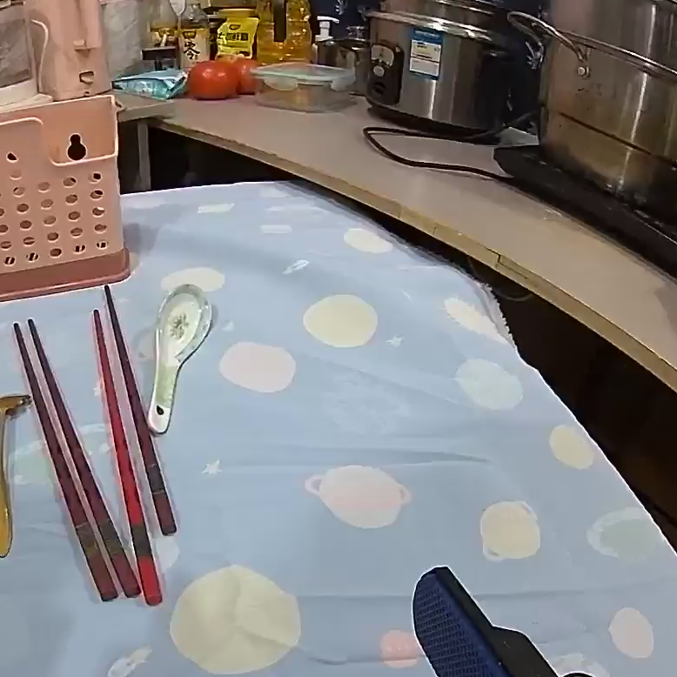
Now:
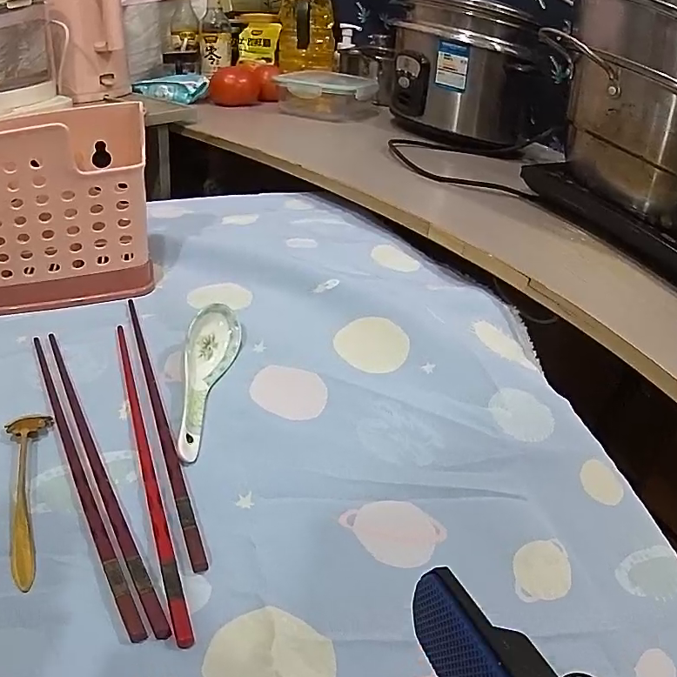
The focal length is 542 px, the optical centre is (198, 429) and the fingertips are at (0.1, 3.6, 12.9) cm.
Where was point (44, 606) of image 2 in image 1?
[20, 571]
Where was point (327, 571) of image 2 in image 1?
[292, 532]
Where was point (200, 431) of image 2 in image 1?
[171, 405]
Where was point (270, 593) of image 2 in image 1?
[235, 554]
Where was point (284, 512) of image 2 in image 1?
[251, 478]
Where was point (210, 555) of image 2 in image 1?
[178, 519]
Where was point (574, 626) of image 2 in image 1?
[543, 585]
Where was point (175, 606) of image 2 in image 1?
[144, 567]
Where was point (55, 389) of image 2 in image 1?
[33, 370]
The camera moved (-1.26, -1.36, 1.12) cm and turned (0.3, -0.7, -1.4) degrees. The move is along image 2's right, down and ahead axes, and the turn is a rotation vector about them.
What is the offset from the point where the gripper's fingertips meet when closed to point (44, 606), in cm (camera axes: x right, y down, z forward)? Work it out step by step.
Match in image 1: (20, 571)
Lens distortion: too large to triangulate
Depth ≈ 22.2 cm
Right of the camera ≈ -6.7 cm
Down from the camera ≈ 7.8 cm
Offset = (right, down, depth) − fingertips = (-6.7, 7.8, 22.2) − (0.1, 3.6, 12.9) = (-6.8, 4.2, 9.3) cm
If I closed now, would that point be between the fingertips? no
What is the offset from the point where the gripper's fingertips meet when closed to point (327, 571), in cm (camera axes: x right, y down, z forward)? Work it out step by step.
Match in image 1: (292, 532)
Lens distortion: too large to triangulate
Depth ≈ 23.3 cm
Right of the camera ≈ 5.8 cm
Down from the camera ≈ 6.4 cm
Offset = (right, down, depth) − fingertips = (5.8, 6.4, 23.3) − (0.1, 3.6, 12.9) = (5.7, 2.8, 10.4) cm
If I closed now, would that point be between the fingertips? no
